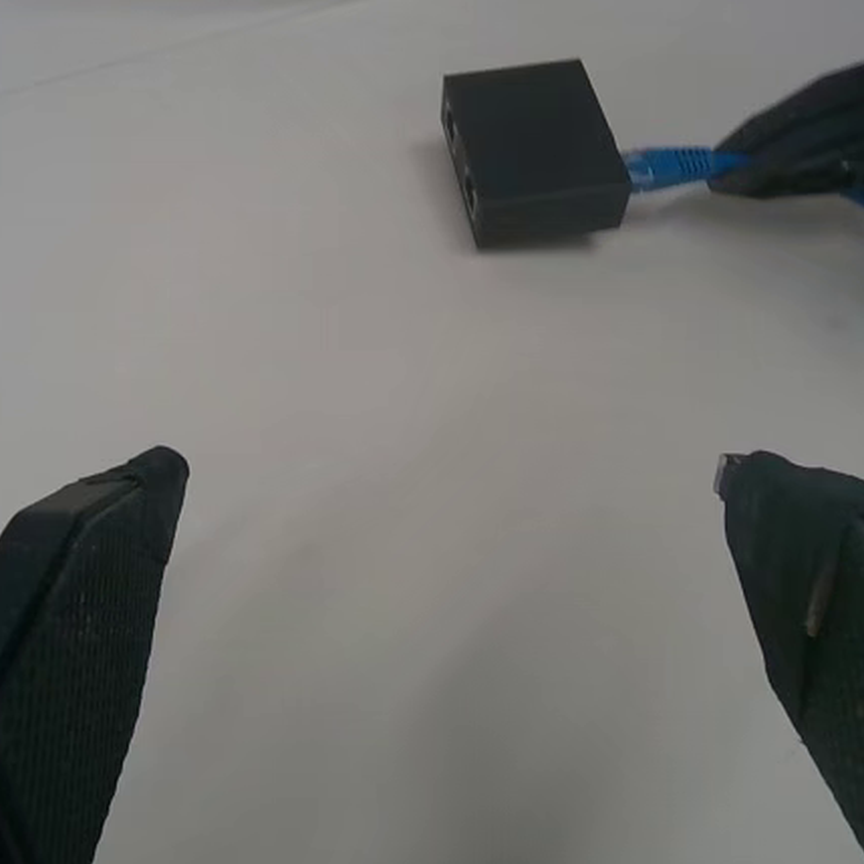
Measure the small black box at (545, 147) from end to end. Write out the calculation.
Real span ≈ 4.8 cm
Edge pixels: (455, 169), (610, 133)
Span in the image = sqrt((610 - 455)^2 + (169 - 133)^2) = 159 px
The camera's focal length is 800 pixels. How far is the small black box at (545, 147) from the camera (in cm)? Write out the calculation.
Depth = focal length * real span / span in the image = 800 * 4.8 / 159 = 24.2 cm
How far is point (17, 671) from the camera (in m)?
0.060
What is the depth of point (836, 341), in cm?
23.5
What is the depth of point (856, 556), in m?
0.071
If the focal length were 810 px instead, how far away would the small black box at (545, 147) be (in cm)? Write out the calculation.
Depth = focal length * real span / span in the image = 810 * 4.8 / 159 = 24.5 cm
